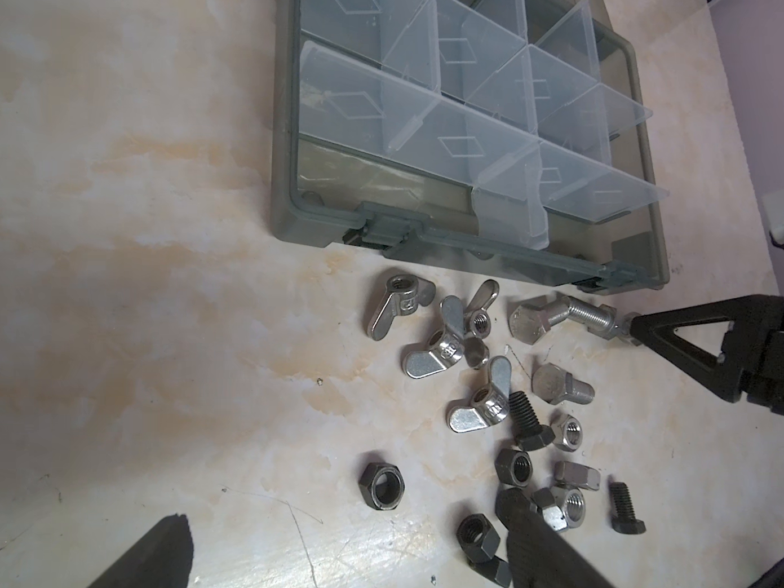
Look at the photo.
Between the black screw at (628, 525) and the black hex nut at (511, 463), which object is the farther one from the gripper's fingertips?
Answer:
The black screw.
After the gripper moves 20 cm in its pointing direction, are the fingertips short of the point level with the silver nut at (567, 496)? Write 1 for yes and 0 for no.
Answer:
0
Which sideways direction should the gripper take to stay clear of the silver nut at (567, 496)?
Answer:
Left.
